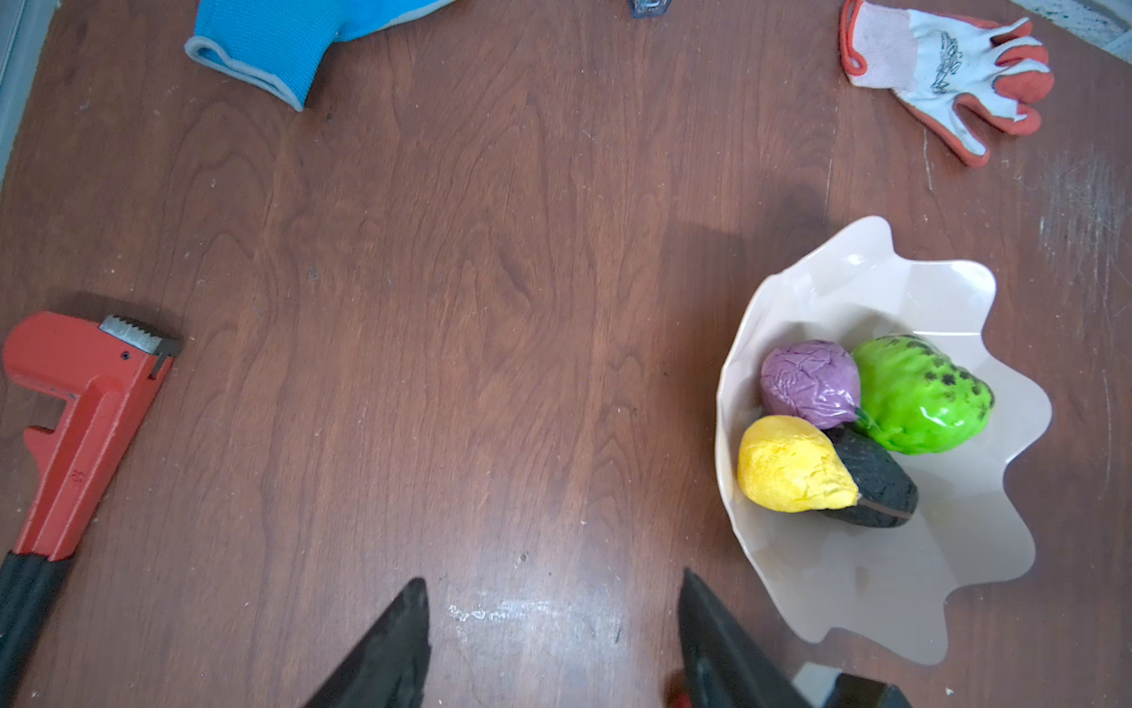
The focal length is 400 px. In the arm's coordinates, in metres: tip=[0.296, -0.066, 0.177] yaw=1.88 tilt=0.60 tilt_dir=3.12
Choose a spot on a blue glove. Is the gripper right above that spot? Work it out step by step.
Blue glove: pixel (261, 40)
Where the gripper would land: (502, 472)
Error right in the image ≈ -0.142 m
Error up in the image ≈ 0.241 m
Image right, in the arm's axes = (cos(yaw), sin(yaw)) = (cos(1.88), sin(1.88)) = (-0.304, 0.953)
Image up, in the arm's axes = (-sin(yaw), cos(yaw)) = (-0.953, -0.304)
Move = error right × image right + error up × image up = -0.142 × (-0.304, 0.953) + 0.241 × (-0.953, -0.304) = (-0.187, -0.209) m
New position = tip + move = (0.296, -0.066) + (-0.187, -0.209) = (0.109, -0.275) m
Length of the move = √((-0.187)² + (-0.209)²) = 0.280 m
Lined up (within 0.02 m)? 0.280 ≥ 0.02, so no
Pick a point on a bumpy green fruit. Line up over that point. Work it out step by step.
Bumpy green fruit: pixel (925, 402)
Where the gripper would land: (502, 472)
Error right in the image ≈ 0.248 m
Error up in the image ≈ 0.040 m
Image right, in the arm's axes = (cos(yaw), sin(yaw)) = (cos(1.88), sin(1.88)) = (-0.304, 0.953)
Image up, in the arm's axes = (-sin(yaw), cos(yaw)) = (-0.953, -0.304)
Move = error right × image right + error up × image up = 0.248 × (-0.304, 0.953) + 0.040 × (-0.953, -0.304) = (-0.114, 0.224) m
New position = tip + move = (0.296, -0.066) + (-0.114, 0.224) = (0.182, 0.158) m
Length of the move = √((-0.114)² + 0.224²) = 0.251 m
Lined up to begin with (within 0.02 m)? 0.251 ≥ 0.02, so no
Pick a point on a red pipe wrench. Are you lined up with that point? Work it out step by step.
Red pipe wrench: pixel (96, 364)
Where the gripper would land: (502, 472)
Error right in the image ≈ -0.206 m
Error up in the image ≈ 0.062 m
Image right, in the arm's axes = (cos(yaw), sin(yaw)) = (cos(1.88), sin(1.88)) = (-0.304, 0.953)
Image up, in the arm's axes = (-sin(yaw), cos(yaw)) = (-0.953, -0.304)
Move = error right × image right + error up × image up = -0.206 × (-0.304, 0.953) + 0.062 × (-0.953, -0.304) = (0.004, -0.215) m
New position = tip + move = (0.296, -0.066) + (0.004, -0.215) = (0.300, -0.281) m
Length of the move = √(0.004² + (-0.215)²) = 0.215 m
Lined up (within 0.02 m)? 0.215 ≥ 0.02, so no
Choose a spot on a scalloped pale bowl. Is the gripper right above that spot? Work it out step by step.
Scalloped pale bowl: pixel (870, 581)
Where the gripper would land: (502, 472)
Error right in the image ≈ 0.238 m
Error up in the image ≈ -0.070 m
Image right, in the arm's axes = (cos(yaw), sin(yaw)) = (cos(1.88), sin(1.88)) = (-0.304, 0.953)
Image up, in the arm's axes = (-sin(yaw), cos(yaw)) = (-0.953, -0.304)
Move = error right × image right + error up × image up = 0.238 × (-0.304, 0.953) + (-0.070) × (-0.953, -0.304) = (-0.006, 0.248) m
New position = tip + move = (0.296, -0.066) + (-0.006, 0.248) = (0.290, 0.182) m
Length of the move = √((-0.006)² + 0.248²) = 0.248 m
Lined up (within 0.02 m)? 0.248 ≥ 0.02, so no
